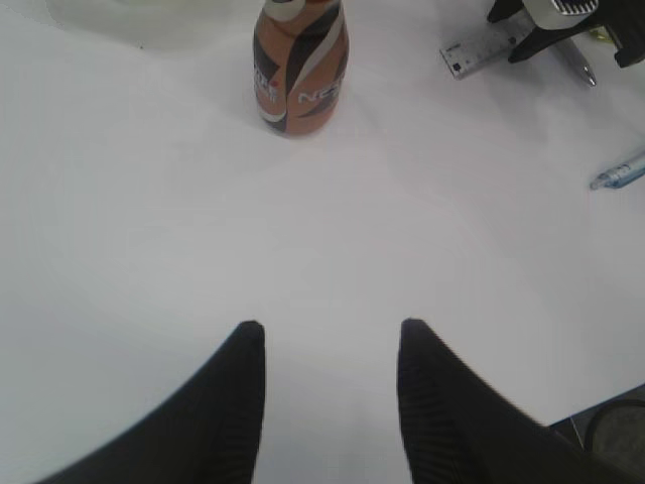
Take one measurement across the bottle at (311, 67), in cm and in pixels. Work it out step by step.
Actual size ≈ 5.3 cm
Edge pixels: (254, 67), (345, 67)
Size in the image = 345 - 254 = 91 px
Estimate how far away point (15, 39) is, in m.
0.353
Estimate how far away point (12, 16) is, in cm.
35.7
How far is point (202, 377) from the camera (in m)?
0.091
